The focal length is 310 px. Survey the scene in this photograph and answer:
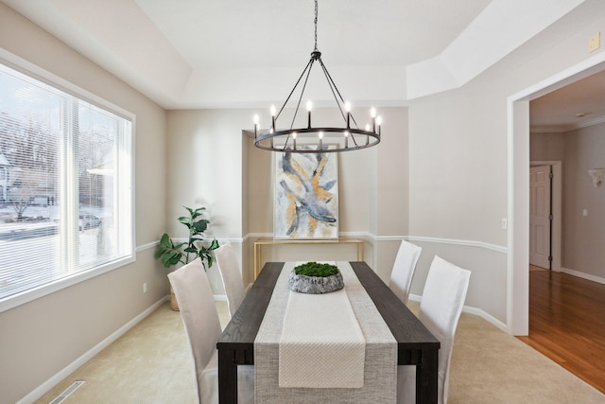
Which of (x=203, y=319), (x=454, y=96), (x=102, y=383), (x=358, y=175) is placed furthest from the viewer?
(x=358, y=175)

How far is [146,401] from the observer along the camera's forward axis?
200 cm

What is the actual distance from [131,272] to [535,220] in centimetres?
671

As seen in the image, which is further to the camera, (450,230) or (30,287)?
(450,230)

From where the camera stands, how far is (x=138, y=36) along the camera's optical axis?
2.61 meters

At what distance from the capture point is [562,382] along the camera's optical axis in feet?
7.12

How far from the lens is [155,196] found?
145 inches

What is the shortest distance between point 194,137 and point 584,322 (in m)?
4.92

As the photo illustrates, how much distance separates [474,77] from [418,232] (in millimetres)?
1846

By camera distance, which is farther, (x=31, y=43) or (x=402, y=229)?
(x=402, y=229)

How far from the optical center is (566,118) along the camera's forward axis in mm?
4789

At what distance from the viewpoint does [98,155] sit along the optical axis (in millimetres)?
2777

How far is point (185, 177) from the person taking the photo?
13.0 ft

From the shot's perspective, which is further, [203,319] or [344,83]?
[344,83]

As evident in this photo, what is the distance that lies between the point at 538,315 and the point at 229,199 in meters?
3.85

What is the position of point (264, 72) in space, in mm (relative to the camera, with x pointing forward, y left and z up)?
(3598, 451, 1527)

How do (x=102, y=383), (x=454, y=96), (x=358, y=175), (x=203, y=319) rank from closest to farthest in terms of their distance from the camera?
(x=203, y=319)
(x=102, y=383)
(x=454, y=96)
(x=358, y=175)

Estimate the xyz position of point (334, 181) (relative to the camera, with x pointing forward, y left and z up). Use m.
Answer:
(4.29, -0.45, 0.29)

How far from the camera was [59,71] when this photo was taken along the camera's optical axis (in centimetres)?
226

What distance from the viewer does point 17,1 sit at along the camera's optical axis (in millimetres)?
1804

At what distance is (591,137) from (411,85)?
3668 millimetres

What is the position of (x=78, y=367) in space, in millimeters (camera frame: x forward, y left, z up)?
(2402, 1760, -1303)

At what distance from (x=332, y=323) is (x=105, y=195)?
8.26 ft
